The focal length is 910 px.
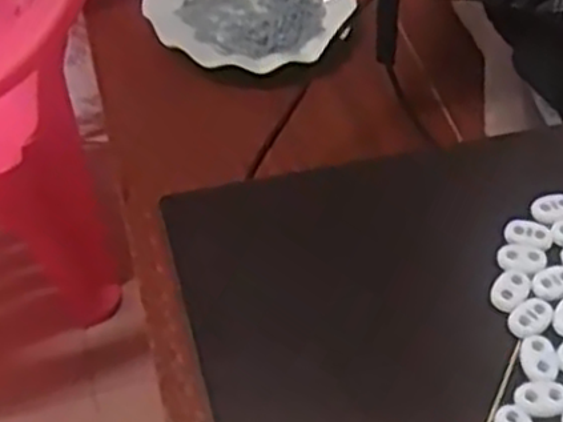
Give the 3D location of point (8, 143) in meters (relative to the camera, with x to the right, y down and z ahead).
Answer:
(-0.317, -0.079, 1.112)

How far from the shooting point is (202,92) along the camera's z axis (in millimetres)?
806

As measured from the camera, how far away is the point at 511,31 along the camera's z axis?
0.605 metres

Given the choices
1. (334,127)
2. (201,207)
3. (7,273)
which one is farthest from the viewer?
(7,273)

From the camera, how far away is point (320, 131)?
81.1 centimetres

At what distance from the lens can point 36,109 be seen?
110.2 centimetres

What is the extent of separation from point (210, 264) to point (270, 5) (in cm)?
52.7

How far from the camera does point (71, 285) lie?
4.846 feet

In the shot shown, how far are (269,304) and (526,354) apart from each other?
0.119 metres

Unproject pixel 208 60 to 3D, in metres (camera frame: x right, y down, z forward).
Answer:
(-0.063, -0.131, 0.808)

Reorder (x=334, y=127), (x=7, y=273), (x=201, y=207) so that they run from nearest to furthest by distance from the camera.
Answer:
1. (x=201, y=207)
2. (x=334, y=127)
3. (x=7, y=273)

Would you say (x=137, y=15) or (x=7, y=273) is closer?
(x=137, y=15)

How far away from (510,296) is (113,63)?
1.772 feet

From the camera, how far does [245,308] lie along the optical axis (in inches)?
16.51

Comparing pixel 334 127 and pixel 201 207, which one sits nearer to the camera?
pixel 201 207

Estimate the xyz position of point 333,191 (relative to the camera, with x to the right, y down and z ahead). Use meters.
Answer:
(0.025, -0.009, 0.432)

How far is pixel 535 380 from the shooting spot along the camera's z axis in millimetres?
369

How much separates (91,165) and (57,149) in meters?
0.098

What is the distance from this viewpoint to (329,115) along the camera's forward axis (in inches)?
32.32

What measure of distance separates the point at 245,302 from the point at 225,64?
429 mm

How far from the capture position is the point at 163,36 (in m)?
0.835

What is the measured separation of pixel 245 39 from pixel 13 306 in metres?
0.776
